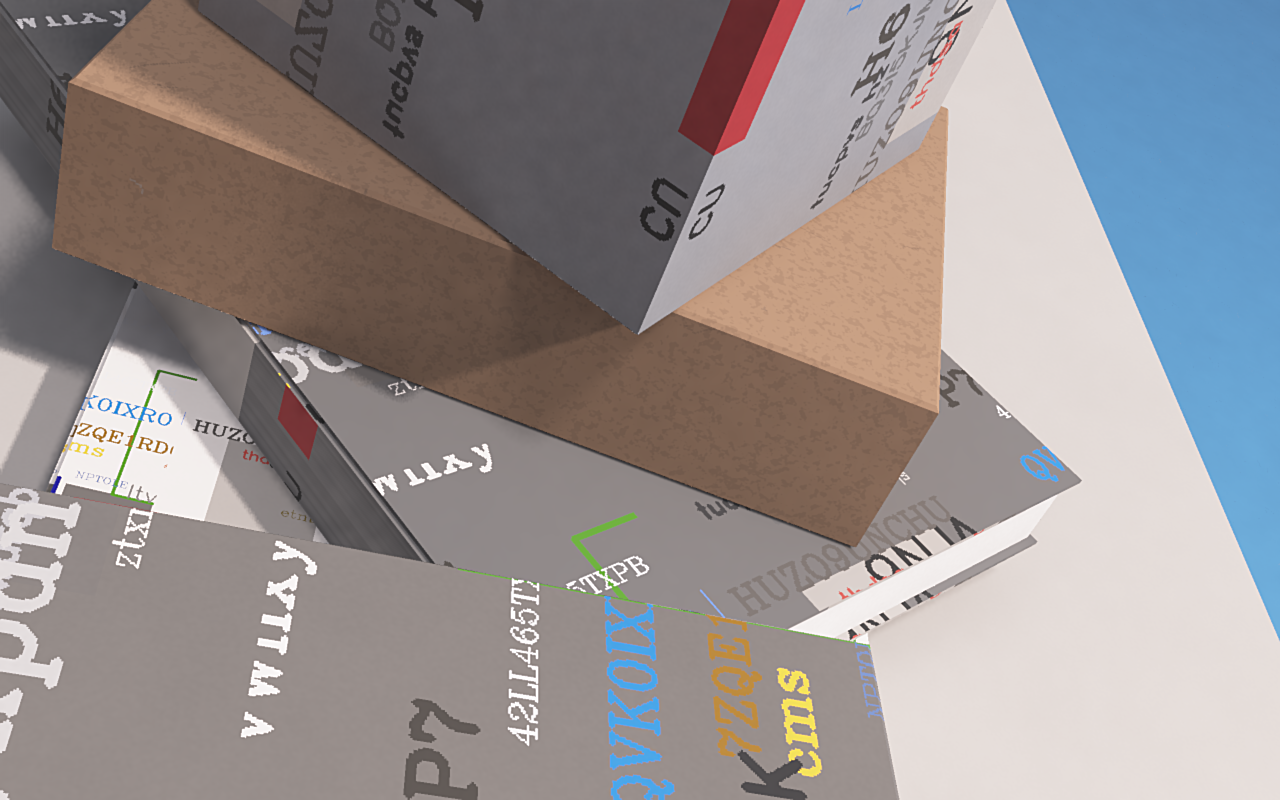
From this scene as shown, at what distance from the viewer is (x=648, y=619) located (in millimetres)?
188

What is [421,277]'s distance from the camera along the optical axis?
0.271 m

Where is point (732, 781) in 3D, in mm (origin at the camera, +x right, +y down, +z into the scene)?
(10, 43, 174)

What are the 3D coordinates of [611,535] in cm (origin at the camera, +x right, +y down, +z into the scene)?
(-0.5, 2.4, 27.5)

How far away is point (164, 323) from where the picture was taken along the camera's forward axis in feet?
1.011

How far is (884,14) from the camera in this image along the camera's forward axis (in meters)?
0.259

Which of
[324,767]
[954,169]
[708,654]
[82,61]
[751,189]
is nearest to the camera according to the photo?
[324,767]

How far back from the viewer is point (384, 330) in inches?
11.01

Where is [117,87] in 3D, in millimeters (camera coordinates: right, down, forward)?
(-88, -53, 261)

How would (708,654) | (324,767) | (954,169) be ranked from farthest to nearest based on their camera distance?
(954,169) → (708,654) → (324,767)

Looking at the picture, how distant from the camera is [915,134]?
12.83 inches

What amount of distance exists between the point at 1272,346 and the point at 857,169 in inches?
64.15

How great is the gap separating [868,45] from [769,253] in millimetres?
44

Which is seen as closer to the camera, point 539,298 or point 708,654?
point 708,654

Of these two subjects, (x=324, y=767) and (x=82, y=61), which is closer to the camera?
(x=324, y=767)

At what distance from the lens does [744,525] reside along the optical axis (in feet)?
0.945

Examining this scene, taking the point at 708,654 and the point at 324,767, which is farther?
the point at 708,654

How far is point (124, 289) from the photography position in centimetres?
33.2

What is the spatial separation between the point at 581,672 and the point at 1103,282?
33.5cm

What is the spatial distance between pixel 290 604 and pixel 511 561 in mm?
92

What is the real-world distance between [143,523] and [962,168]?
37.0 centimetres

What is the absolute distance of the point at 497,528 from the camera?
0.267m

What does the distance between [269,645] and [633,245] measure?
10.4 centimetres
